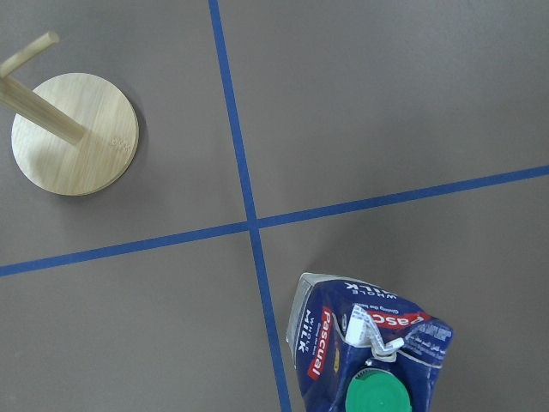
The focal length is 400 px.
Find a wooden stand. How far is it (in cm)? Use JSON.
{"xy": [75, 130], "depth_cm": 39.1}
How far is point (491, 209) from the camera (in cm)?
41.6
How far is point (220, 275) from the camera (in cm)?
40.4
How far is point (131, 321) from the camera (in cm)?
39.7
